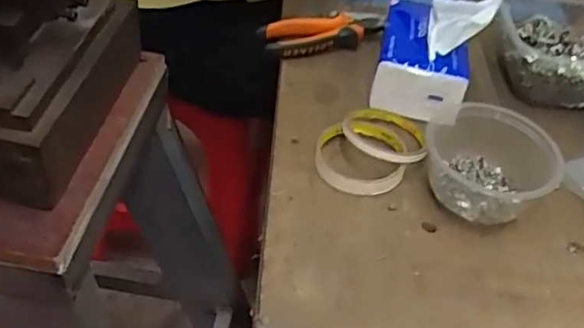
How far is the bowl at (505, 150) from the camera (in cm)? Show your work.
Edges: (426, 161), (564, 161)
Actual size across the view ≈ 12.3 cm
Size in pixels = 564 - 426 = 138 px
Focal length ≈ 610 px
Distance = focal length * actual size / size in pixels = 610 * 12.3 / 138 = 54.4 cm
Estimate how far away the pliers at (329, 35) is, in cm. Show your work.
Edges: (258, 33), (386, 17)
Actual size across the view ≈ 14.9 cm
Size in pixels = sqrt((386 - 258)^2 + (33 - 17)^2) = 129 px
Distance = focal length * actual size / size in pixels = 610 * 14.9 / 129 = 70.5 cm
